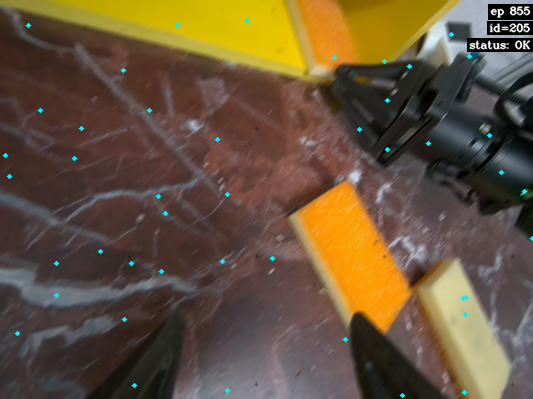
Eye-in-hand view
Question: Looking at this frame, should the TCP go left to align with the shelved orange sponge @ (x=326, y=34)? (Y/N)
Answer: N

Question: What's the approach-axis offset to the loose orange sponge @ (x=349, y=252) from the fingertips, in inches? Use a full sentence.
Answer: Depth-wise, along the approach, the loose orange sponge @ (x=349, y=252) lies in front of the fingers by 3.5 in.

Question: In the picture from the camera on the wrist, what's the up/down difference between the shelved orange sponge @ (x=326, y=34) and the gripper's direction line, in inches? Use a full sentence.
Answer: Viewed through the wrist-mounted camera, the shelved orange sponge @ (x=326, y=34) is displaced vertically from the gripper's boresight by 5.0 in up.

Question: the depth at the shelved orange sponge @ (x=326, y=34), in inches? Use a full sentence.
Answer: The shelved orange sponge @ (x=326, y=34) sits 9.7 in from the camera.

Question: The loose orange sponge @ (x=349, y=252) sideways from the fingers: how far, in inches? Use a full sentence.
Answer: The sideways correction needed to align the end effector with the loose orange sponge @ (x=349, y=252) is 2.9 in to the right.

